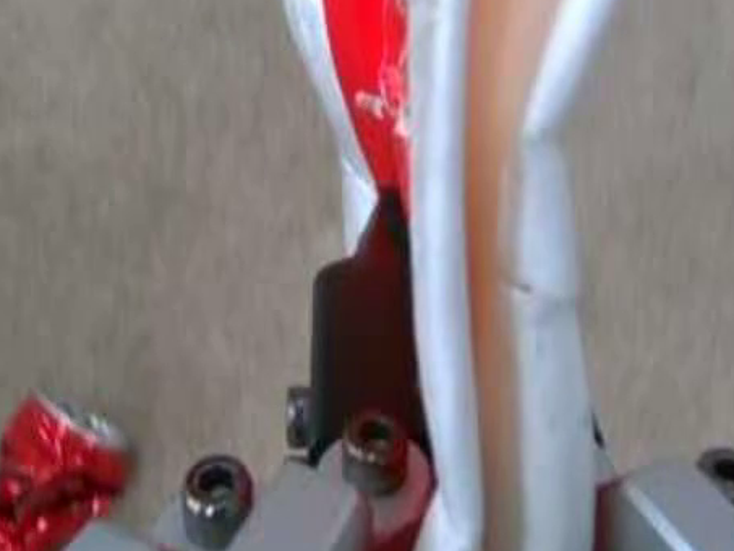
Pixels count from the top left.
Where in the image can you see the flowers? can't see any flowers
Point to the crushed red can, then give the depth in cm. <2, 529>, 38.9 cm
